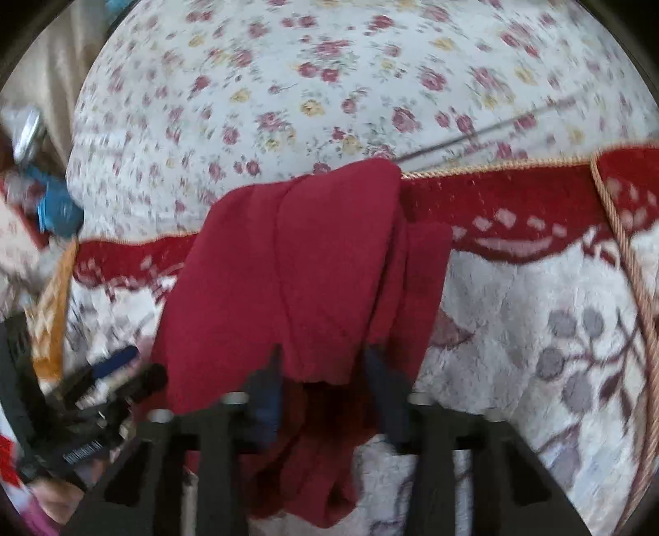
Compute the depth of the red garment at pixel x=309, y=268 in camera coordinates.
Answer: About 15.0 cm.
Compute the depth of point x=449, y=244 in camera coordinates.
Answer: About 17.1 cm.
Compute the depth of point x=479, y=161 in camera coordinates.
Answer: About 22.2 cm.
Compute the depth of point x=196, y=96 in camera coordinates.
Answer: About 25.9 cm.
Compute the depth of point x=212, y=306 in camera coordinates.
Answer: About 16.7 cm.
